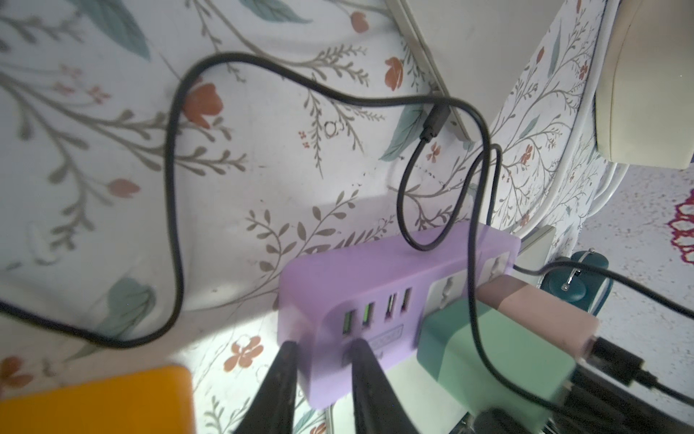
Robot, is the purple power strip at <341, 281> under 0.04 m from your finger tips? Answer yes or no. Yes.
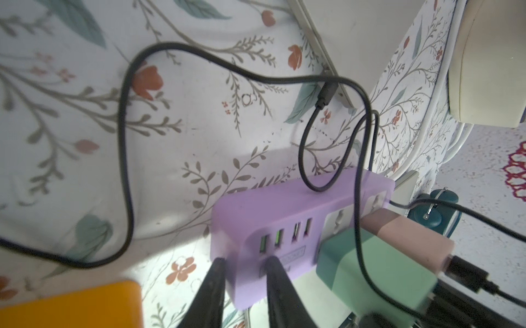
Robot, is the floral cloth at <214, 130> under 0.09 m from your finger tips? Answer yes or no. Yes.
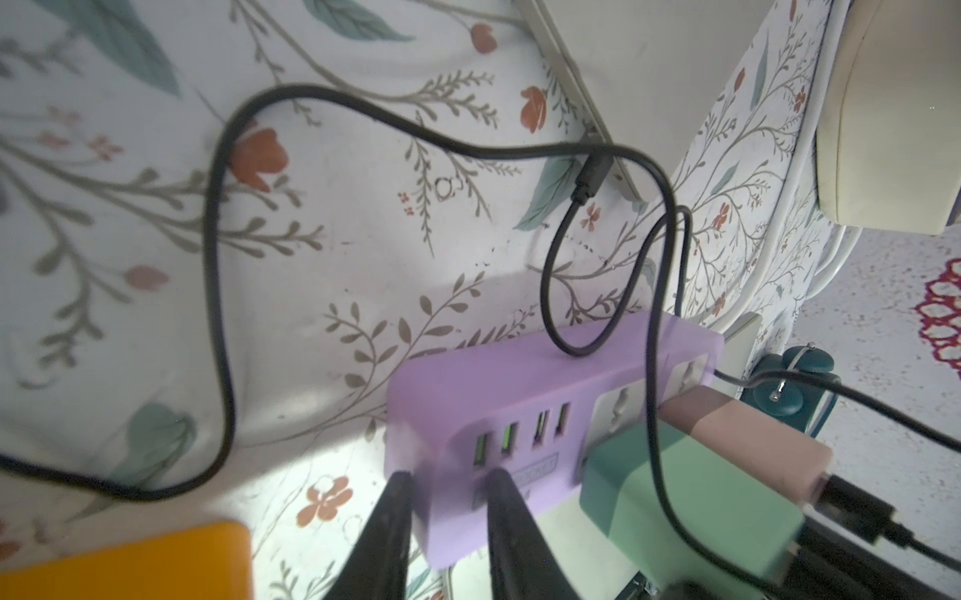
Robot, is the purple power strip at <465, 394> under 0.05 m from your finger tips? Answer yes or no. Yes.
